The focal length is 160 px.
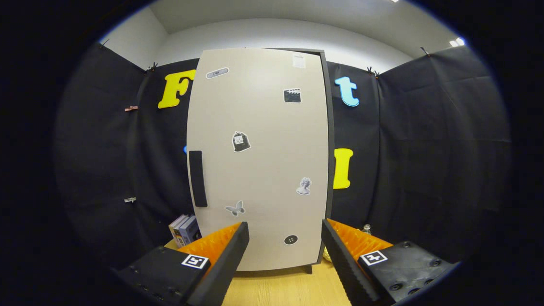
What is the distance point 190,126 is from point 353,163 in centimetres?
101.7

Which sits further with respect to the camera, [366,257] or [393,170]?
[393,170]

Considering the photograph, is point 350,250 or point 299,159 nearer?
point 350,250

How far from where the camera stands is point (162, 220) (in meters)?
0.784

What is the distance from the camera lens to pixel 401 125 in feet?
2.619

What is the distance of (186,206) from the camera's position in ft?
2.713

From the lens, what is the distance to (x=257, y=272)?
47.8cm

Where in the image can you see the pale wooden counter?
[280,295]

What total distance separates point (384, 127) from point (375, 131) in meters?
0.086

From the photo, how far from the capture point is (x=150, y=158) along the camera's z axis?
0.796 metres

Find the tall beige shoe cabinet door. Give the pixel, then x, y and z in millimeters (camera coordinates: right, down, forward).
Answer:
[261,159], at (-22, 17, 331)

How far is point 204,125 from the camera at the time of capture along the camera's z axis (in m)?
0.308

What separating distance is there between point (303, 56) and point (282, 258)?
0.633m

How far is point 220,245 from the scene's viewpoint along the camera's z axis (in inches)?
3.83

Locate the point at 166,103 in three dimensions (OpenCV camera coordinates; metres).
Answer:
(-0.690, -0.372, 0.814)

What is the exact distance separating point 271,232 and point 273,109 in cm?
32.8

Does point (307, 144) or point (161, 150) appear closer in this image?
point (307, 144)

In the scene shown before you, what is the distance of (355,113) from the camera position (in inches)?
38.44

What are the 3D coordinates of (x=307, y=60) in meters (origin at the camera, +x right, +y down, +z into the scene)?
(0.087, -0.280, 0.342)
